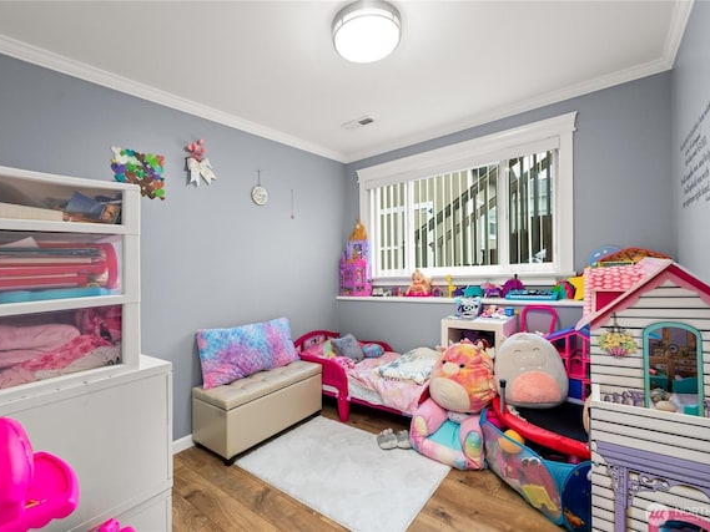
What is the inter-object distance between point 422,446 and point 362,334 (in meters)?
1.59

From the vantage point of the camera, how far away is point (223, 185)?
113 inches

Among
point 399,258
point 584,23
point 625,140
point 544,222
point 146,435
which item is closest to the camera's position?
point 146,435

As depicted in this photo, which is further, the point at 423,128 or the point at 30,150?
the point at 423,128

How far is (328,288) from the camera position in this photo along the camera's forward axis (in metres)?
3.88

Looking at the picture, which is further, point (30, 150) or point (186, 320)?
point (186, 320)

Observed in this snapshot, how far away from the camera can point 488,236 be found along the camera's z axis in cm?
317

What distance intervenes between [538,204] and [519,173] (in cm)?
33

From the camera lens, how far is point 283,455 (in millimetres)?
2351

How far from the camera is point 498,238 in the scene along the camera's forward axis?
307cm

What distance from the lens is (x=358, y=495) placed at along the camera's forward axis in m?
1.92

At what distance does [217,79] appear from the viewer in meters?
2.36

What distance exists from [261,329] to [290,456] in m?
1.02

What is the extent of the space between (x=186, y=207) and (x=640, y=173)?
3.35 m

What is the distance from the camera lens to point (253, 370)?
2724 millimetres

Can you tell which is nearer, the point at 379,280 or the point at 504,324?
the point at 504,324

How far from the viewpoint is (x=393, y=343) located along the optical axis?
3.52m

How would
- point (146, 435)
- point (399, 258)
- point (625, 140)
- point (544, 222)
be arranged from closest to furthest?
point (146, 435) < point (625, 140) < point (544, 222) < point (399, 258)

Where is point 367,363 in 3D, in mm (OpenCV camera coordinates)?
(121, 916, 3137)

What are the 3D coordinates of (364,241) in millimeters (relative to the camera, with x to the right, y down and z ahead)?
(120, -285, 3838)

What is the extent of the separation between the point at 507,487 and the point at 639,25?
109 inches

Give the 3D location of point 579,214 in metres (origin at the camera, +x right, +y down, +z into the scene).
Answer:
(1.75, -0.40, 2.57)

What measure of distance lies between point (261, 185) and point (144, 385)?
7.31ft
